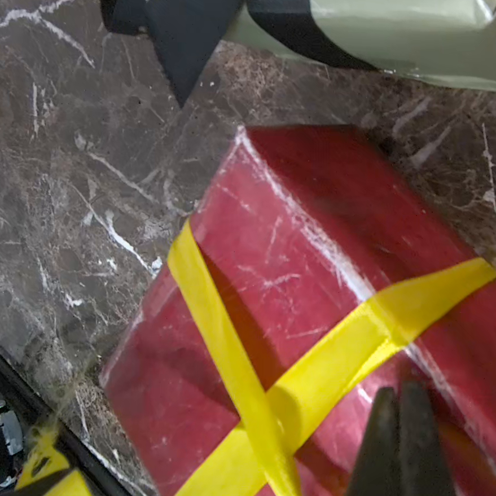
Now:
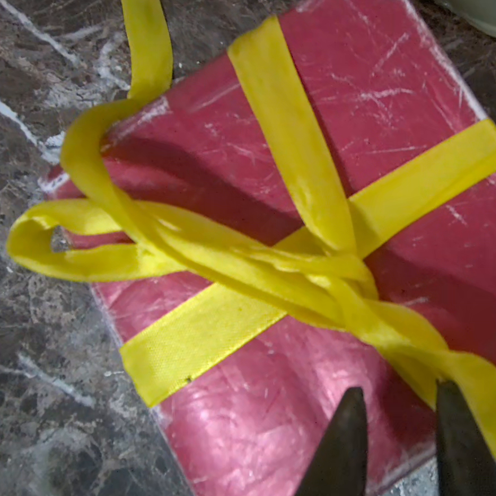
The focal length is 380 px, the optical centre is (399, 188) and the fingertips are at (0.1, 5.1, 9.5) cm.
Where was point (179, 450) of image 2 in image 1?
out of view
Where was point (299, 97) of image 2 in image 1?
[214, 298]
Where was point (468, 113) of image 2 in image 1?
[350, 295]
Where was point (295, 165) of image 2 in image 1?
[222, 364]
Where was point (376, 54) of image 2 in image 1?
[264, 241]
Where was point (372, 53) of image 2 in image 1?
[261, 240]
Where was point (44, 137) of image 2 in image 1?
[150, 263]
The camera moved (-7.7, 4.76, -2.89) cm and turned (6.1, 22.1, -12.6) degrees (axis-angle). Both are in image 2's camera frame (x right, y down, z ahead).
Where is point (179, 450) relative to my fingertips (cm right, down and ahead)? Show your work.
In image 1: out of view, so can't triangulate
Depth ≈ 10.8 cm
Right of the camera ≈ -6.3 cm
Down from the camera ≈ 7.0 cm
Offset = (right, down, depth) - fingertips = (-6.3, 7.0, 10.8) - (0.1, 5.1, 9.5) = (-6.4, 1.9, 1.3) cm
Between the fingers? no
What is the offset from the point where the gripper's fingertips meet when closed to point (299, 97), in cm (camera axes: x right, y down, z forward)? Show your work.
In image 1: (214, 298)
Lens distortion: small
Without the rotation = (214, 298) rotated by (-6.1, -22.1, 12.6) degrees = (-76, 312)
Disparity in x = -76 - 299 = -375 px
Pixels from centre = -76 - 399 = -475 px
Depth = (focal length · move right - pixels from centre · move ahead) / disparity = (380 · (-7.7) - (-475) · (-2.89)) / (-375) = (-2926 - 1372.75) / (-375) = -4298.75 / (-375) = 11.5 cm
Right of the camera ≈ -3.0 cm
Down from the camera ≈ -2.6 cm
Offset = (right, down, depth) - fingertips = (-3.0, -2.6, 11.5) - (0.1, 5.1, 9.5) = (-3.1, -7.7, 2.0) cm
Between the fingers? no
